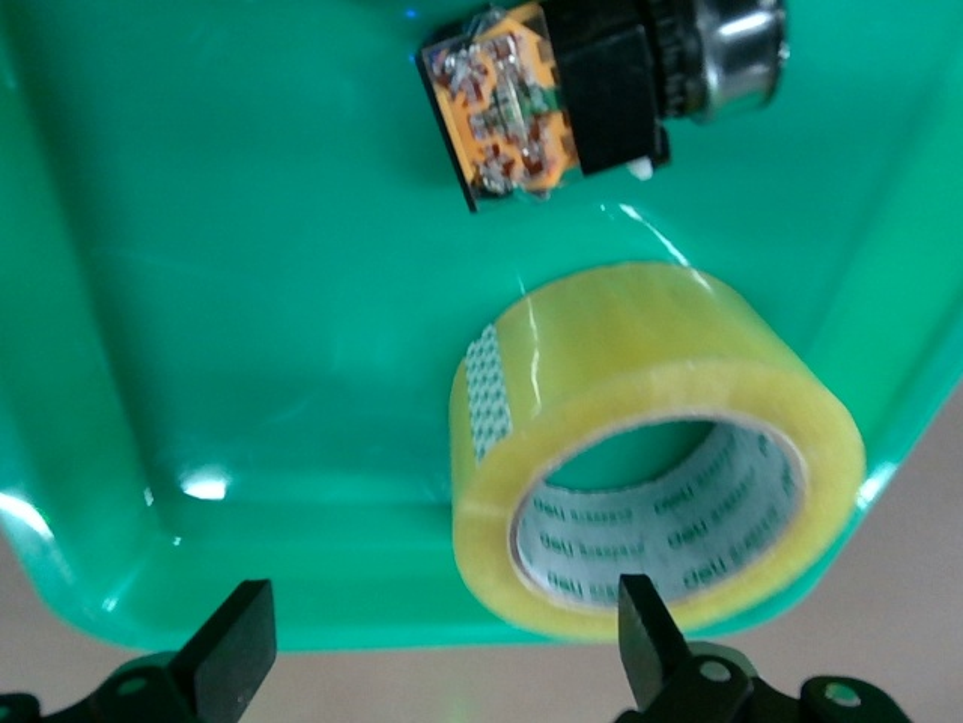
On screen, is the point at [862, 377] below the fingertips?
no
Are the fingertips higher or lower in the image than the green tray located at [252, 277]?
lower
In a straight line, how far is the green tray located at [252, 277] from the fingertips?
10.1 centimeters
